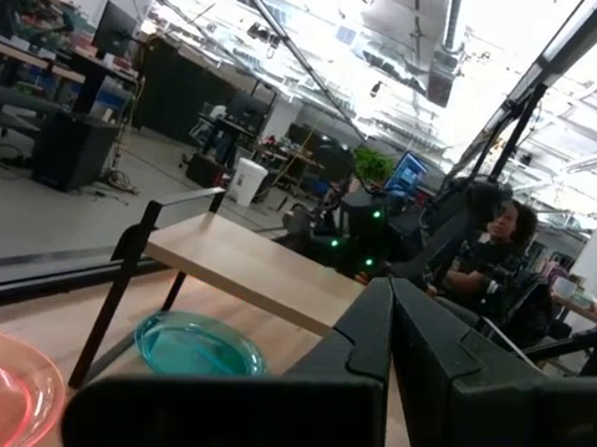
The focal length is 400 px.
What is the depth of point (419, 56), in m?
4.673
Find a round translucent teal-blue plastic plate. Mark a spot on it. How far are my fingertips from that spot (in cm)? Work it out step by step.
Where the fingertips would meet: at (394, 296), depth: about 11.0 cm
Round translucent teal-blue plastic plate: at (189, 347), depth: about 50.0 cm
Ahead = object depth - fingertip depth = 50.0 - 11.0 = 39.0 cm
Right of the fingertips: about -21.9 cm
Down from the fingertips: about 13.1 cm
Total distance = sqrt(ahead^2 + right^2 + down^2) = sqrt(39.0^2 + (-21.9)^2 + 13.1^2) = 46.6 cm
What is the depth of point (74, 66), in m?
3.571
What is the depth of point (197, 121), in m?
5.104
